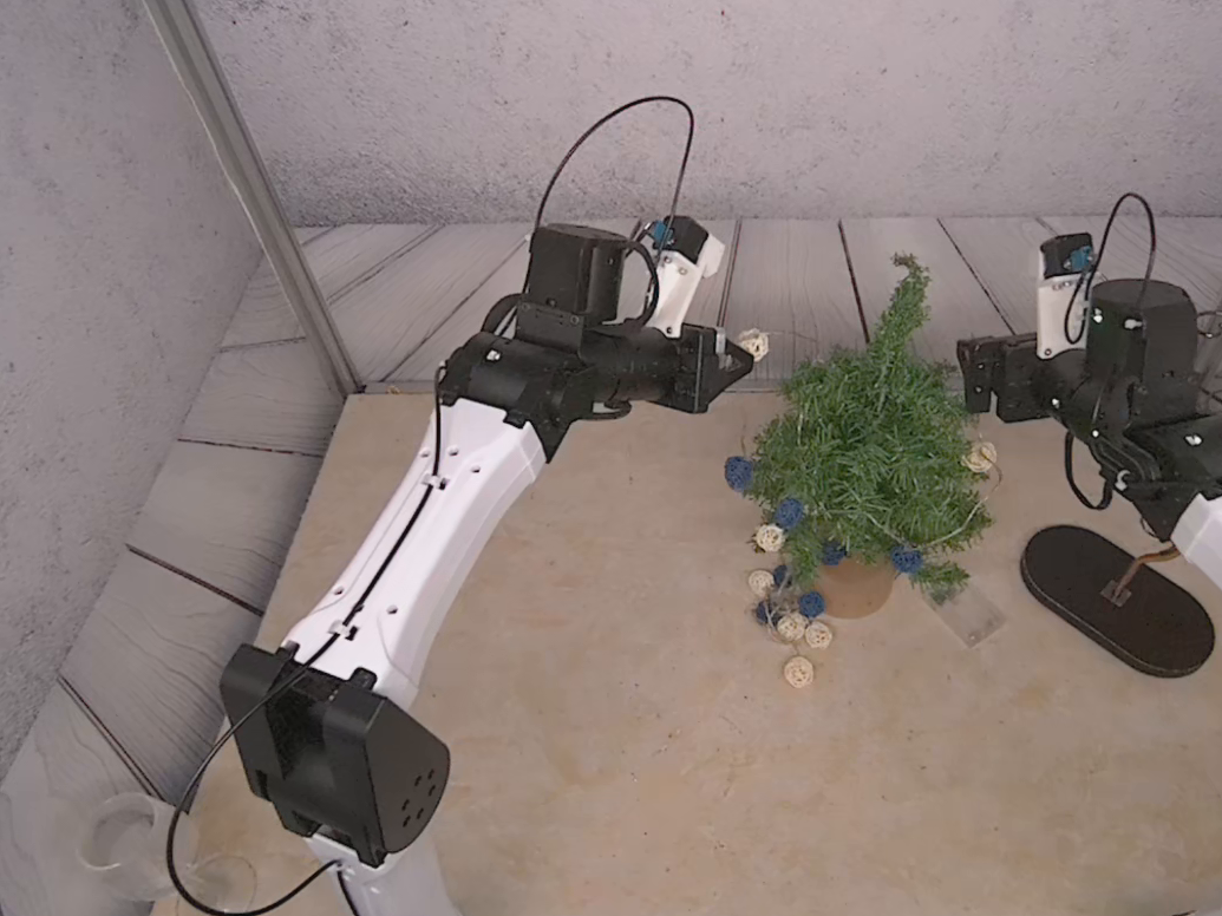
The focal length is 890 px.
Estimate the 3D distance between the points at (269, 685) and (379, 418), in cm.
82.3
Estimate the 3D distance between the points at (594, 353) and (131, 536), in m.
0.500
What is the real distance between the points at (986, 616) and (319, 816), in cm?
73.1
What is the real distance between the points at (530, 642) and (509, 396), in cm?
51.2
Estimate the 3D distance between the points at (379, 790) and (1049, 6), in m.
0.908
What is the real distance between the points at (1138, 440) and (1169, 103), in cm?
58.8
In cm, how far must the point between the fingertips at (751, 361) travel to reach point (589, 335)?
17.3
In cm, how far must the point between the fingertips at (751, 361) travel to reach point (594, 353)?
17.5
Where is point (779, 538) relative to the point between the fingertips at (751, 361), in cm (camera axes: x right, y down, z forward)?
3.2, 16.5, 12.3
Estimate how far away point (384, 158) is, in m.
1.021
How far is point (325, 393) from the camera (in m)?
1.225
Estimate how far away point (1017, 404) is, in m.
0.721
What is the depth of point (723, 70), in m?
0.945
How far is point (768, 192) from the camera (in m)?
1.058
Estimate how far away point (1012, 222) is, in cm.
109.0
